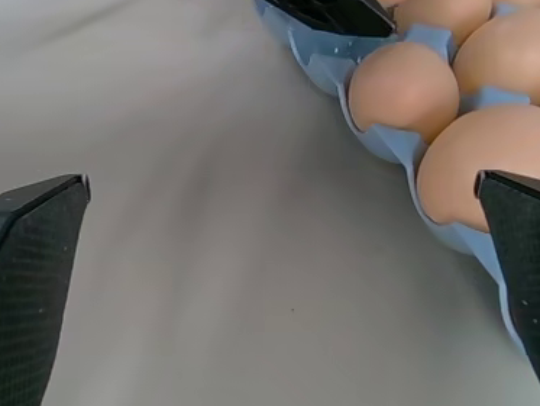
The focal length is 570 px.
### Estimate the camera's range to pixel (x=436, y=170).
About 7.3 inches from the camera.

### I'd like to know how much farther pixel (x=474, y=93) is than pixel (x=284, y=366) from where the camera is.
Something like 1.5 inches.

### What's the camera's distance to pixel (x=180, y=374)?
Its depth is about 6.9 inches.

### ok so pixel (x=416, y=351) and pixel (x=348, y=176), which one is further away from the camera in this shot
The more distant is pixel (x=348, y=176).

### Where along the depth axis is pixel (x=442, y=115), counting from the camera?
8.1 inches or so.

